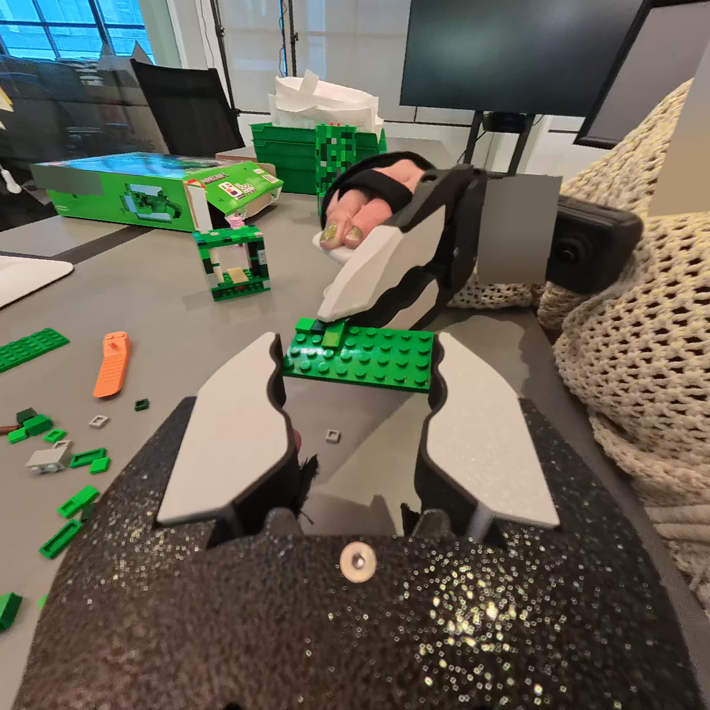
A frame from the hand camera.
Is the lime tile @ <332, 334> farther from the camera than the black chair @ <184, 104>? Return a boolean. false
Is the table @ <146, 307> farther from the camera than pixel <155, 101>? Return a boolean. false
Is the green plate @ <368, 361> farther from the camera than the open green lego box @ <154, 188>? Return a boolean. false
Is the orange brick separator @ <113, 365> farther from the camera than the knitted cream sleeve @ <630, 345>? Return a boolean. true
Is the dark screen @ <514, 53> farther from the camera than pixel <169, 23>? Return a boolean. false
